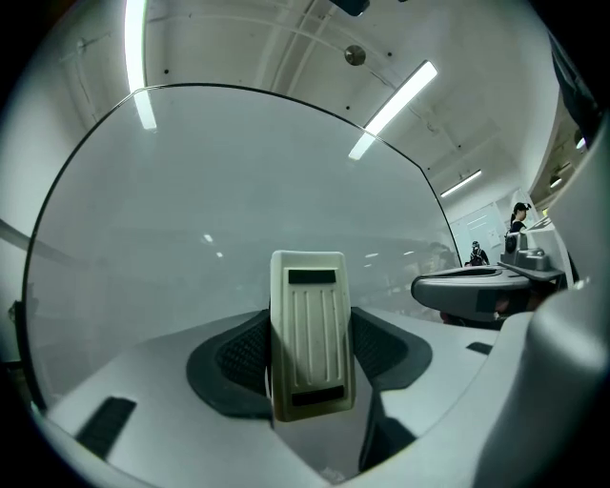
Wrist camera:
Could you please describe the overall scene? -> This is a wide fisheye view of an indoor room with a pale ceiling and long strip lights. A large, smooth, pale panel with a dark edge fills much of the view behind the gripper. On the right there is some grey and white equipment, with people visible in the background.
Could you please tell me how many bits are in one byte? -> There are eight bits in one byte.
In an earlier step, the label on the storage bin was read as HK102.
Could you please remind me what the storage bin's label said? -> The storage bin's label said HK102.
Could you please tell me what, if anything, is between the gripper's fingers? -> A pale, grooved block with a black strip near each end is between the dark fingers.
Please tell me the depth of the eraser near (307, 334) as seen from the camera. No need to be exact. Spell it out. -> Eight centimetres
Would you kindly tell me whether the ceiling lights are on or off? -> They are on.
